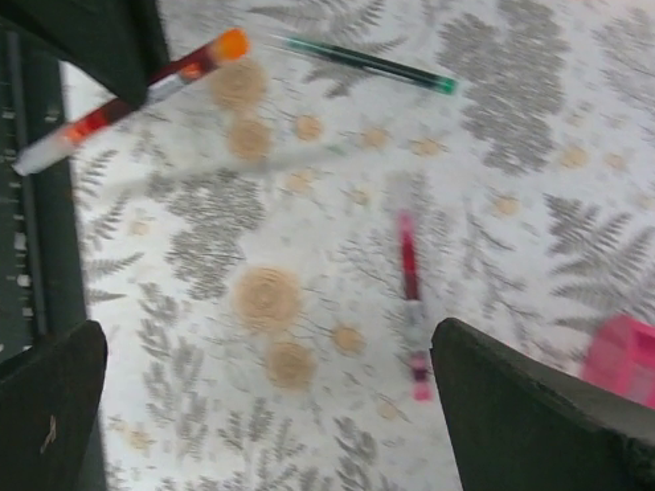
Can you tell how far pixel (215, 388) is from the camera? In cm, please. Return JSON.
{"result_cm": 33}
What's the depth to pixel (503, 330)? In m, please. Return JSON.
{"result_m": 0.36}
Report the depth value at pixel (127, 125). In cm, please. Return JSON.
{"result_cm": 37}
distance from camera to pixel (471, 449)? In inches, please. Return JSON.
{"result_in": 5}
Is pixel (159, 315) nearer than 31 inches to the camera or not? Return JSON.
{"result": true}
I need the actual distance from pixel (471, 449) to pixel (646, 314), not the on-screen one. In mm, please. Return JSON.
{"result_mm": 295}
